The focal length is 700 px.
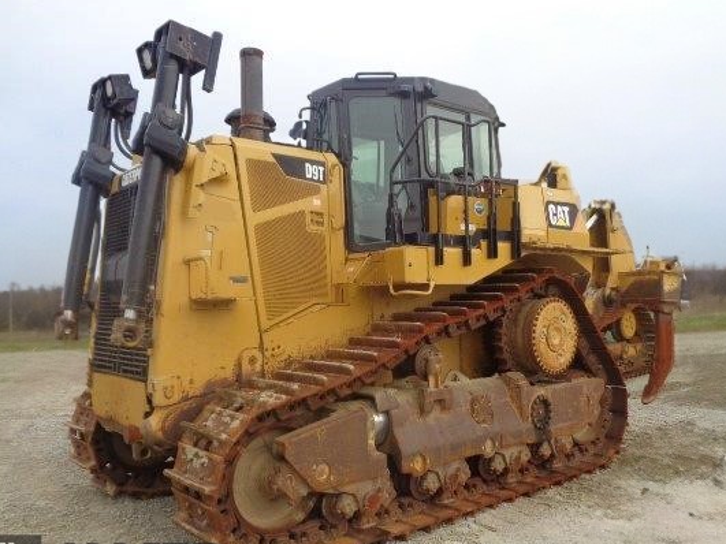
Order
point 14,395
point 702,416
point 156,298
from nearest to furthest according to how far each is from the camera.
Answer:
point 156,298 < point 702,416 < point 14,395

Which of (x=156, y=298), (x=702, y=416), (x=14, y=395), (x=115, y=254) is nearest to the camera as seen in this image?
(x=156, y=298)

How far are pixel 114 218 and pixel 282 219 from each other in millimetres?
1656

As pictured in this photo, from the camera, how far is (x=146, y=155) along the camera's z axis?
514 cm

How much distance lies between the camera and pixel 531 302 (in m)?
6.78

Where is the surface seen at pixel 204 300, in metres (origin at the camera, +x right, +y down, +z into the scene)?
(-1.19, 0.21, 5.27)

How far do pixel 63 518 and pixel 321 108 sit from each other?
4397mm

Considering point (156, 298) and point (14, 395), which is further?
point (14, 395)

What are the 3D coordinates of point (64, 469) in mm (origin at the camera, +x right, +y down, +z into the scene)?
(-3345, 2219, 7873)

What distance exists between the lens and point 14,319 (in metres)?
36.0

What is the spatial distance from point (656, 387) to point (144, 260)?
6.42 metres

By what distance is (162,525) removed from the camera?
19.5 ft

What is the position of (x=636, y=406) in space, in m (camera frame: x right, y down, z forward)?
(4.29, 2.11, 10.78)

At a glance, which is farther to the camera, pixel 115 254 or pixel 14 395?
pixel 14 395

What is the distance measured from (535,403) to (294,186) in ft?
9.97

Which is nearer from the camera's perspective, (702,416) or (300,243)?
(300,243)

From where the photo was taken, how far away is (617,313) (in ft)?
28.4

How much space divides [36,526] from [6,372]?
41.9 ft

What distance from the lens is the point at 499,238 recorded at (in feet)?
21.5

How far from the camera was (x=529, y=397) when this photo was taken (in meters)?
6.46

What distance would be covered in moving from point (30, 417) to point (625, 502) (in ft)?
30.0

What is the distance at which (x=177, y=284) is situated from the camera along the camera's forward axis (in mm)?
5307

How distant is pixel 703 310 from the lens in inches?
1558
